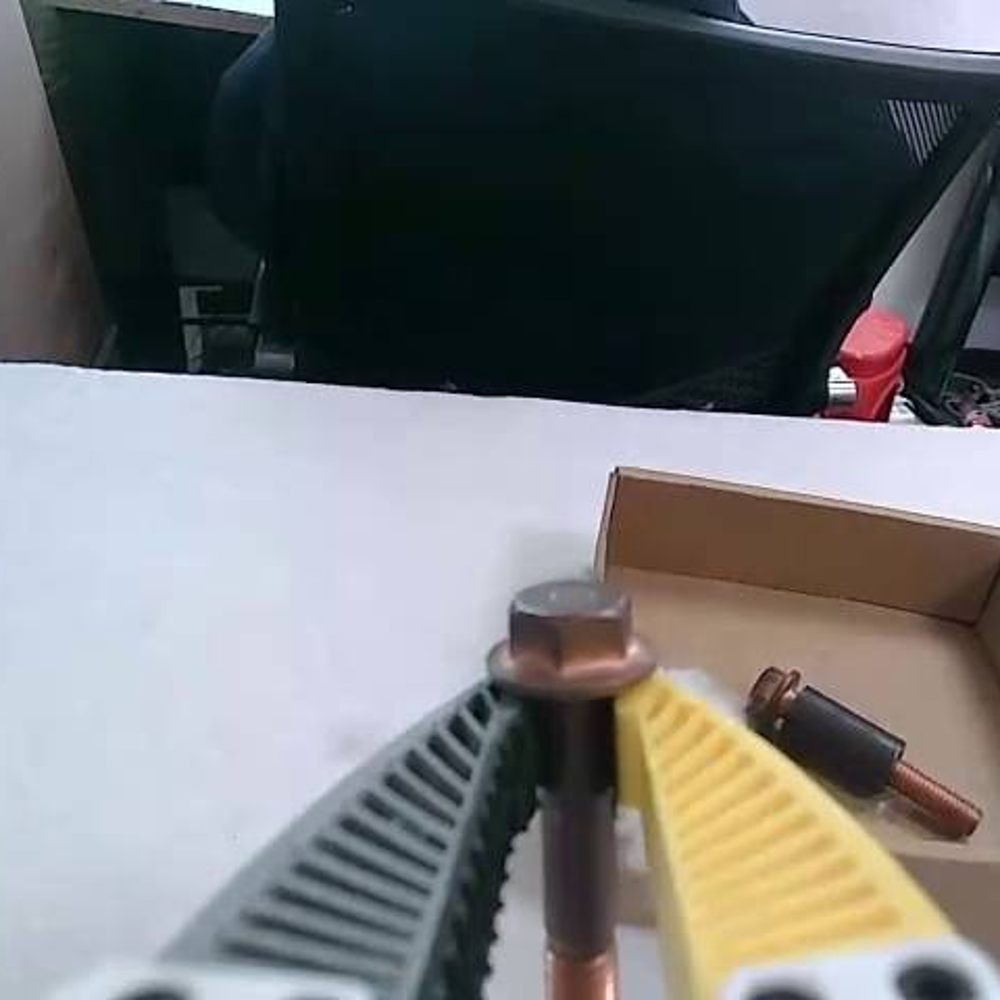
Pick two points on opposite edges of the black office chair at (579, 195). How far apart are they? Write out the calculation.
Real size ≈ 48.1 cm
Edges: (207, 171), (922, 218)
Size in pixels = √((922 - 207)² + (218 - 171)²) = 717 px
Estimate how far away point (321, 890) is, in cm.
8.5
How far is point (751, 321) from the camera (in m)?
0.68
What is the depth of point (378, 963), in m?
0.08
